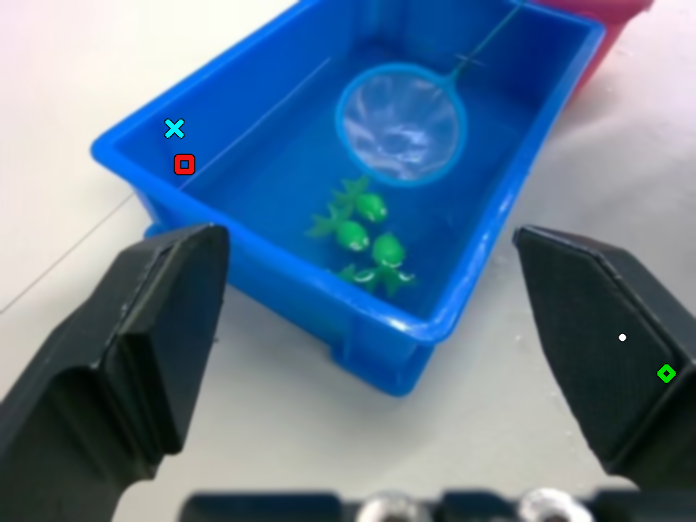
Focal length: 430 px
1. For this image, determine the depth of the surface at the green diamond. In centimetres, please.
5.8
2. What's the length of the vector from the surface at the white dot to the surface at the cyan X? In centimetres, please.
22.4
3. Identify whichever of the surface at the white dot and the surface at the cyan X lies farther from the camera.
surface at the cyan X
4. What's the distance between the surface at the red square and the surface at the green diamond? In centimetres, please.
24.2
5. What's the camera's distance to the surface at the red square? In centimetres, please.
24.4
